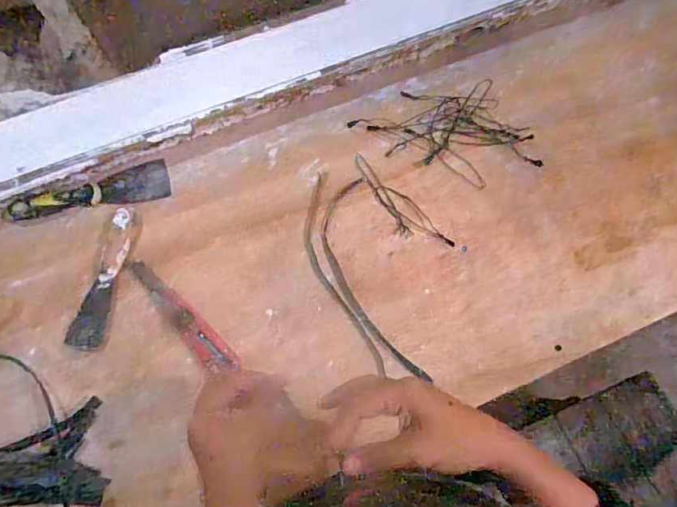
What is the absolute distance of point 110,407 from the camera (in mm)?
535

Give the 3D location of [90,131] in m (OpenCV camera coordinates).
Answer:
(-0.334, -0.165, 0.662)

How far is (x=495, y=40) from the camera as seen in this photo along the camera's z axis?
2.283ft

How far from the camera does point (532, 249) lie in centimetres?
59.2

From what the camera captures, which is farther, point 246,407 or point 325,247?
point 325,247

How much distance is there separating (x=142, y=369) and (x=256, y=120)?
1.147ft

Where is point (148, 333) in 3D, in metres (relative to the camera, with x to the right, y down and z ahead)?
(-0.221, 0.093, 0.566)

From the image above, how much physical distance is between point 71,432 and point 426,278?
0.425 m

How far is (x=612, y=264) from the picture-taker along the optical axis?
1.902 feet

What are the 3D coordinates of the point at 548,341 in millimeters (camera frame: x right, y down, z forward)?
(243, 101, 548)

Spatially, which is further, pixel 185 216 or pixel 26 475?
pixel 185 216

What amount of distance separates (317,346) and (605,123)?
0.509 meters

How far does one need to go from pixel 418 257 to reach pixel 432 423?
26.7 cm

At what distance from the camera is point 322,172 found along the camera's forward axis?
2.070 ft

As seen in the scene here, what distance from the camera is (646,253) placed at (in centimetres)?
58.4

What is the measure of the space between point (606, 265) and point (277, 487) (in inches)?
18.16

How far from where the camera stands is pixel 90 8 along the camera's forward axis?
1336 millimetres

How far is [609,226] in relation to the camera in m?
0.602

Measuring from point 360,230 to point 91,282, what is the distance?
1.081 feet

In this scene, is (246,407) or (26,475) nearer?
(246,407)

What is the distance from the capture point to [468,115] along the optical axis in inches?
25.83

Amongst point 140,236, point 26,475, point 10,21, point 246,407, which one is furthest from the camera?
point 10,21

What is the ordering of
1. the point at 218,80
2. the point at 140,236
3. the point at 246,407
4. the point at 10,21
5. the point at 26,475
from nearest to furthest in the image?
the point at 246,407
the point at 26,475
the point at 140,236
the point at 218,80
the point at 10,21
